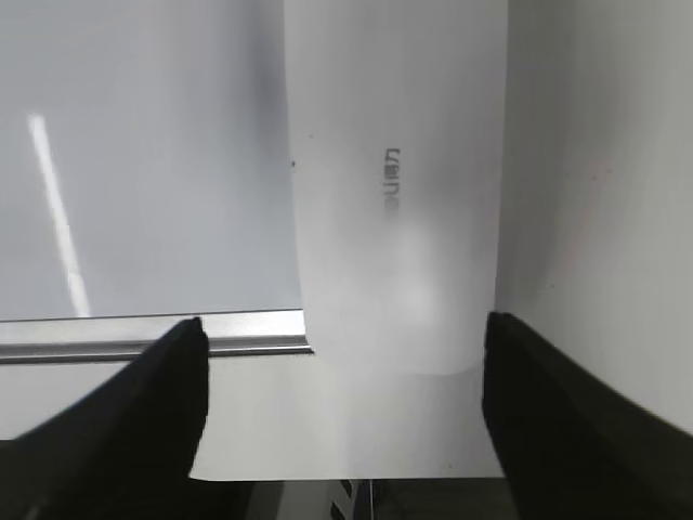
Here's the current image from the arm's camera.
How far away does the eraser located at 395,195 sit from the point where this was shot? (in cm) Its depth is about 15.6 centimeters.
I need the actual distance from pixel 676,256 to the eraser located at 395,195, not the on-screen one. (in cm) 11.7 centimeters or so.
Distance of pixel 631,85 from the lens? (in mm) 182 millimeters from the camera.
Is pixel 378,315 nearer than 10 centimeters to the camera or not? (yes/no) no
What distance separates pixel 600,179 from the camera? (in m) 0.192 meters.
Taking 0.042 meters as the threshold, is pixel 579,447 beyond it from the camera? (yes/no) yes
